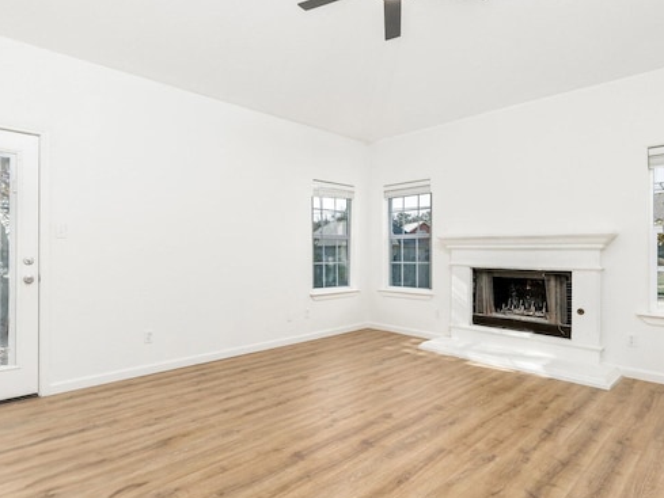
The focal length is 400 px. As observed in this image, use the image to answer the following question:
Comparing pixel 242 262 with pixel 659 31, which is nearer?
pixel 659 31

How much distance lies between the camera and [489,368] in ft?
12.7

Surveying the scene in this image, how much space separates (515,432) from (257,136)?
3849mm

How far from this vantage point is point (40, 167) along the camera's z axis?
10.8 ft

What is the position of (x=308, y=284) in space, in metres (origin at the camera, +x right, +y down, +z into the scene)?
(-0.29, 0.46, 5.19)

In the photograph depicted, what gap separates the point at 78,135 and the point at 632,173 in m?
4.86

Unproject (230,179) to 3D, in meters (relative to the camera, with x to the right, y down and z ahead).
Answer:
(-1.10, -0.75, 4.44)

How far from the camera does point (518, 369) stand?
379cm

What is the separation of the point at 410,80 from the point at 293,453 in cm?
332

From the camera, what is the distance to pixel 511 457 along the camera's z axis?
85.8 inches

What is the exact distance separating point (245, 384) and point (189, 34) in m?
2.80

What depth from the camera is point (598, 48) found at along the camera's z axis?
3190mm

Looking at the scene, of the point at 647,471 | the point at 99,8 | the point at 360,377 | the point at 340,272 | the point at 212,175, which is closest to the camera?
the point at 647,471

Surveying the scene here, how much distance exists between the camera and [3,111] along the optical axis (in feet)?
10.3

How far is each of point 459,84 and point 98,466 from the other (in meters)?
4.10

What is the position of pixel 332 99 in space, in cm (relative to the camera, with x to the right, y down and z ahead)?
(1, -157, 432)

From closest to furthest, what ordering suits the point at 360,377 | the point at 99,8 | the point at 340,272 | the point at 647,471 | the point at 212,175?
the point at 647,471
the point at 99,8
the point at 360,377
the point at 212,175
the point at 340,272

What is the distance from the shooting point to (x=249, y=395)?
317 centimetres

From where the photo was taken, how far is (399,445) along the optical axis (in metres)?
2.32

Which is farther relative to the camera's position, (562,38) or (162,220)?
(162,220)

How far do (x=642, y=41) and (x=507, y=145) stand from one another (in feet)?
5.07

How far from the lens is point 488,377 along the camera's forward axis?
3.58 metres
